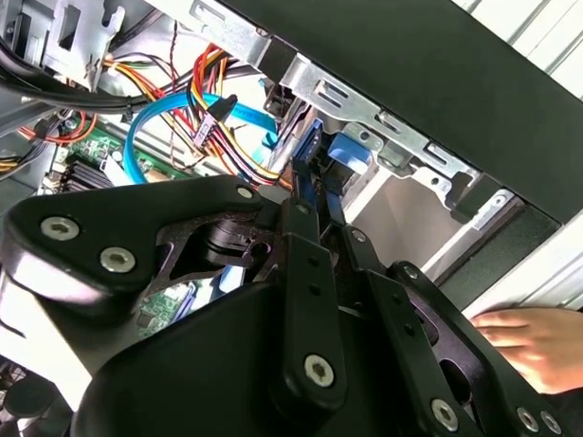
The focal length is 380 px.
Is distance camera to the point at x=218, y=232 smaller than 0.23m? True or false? True
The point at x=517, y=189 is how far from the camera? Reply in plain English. Close to 0.138m.
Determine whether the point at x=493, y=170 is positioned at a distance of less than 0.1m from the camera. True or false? False
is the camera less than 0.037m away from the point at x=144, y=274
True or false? False
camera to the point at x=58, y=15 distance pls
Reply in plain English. I'd estimate 0.215m.
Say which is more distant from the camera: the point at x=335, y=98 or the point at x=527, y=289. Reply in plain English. It would be the point at x=527, y=289.
